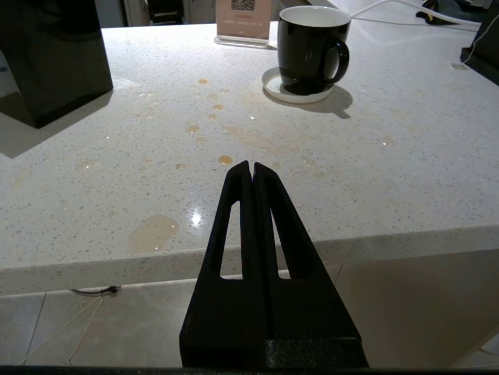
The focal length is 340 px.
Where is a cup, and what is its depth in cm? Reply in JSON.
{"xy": [311, 49], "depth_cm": 43.0}
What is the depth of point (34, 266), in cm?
27.5
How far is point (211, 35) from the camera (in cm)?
67.3
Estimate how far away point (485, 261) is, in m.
0.441
